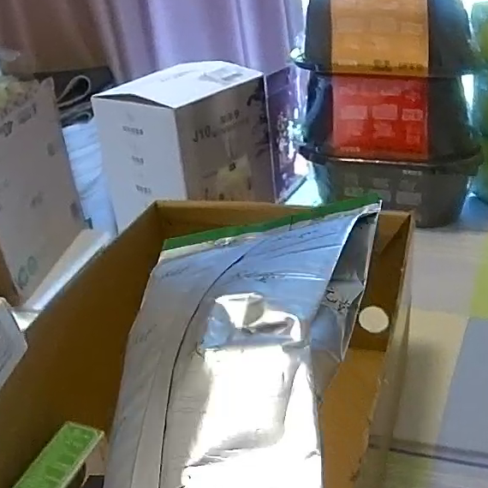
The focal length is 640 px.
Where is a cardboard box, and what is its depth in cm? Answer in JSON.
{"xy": [185, 130], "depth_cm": 58.0}
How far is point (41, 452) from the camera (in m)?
0.40
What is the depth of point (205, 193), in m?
0.63
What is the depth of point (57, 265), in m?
1.47
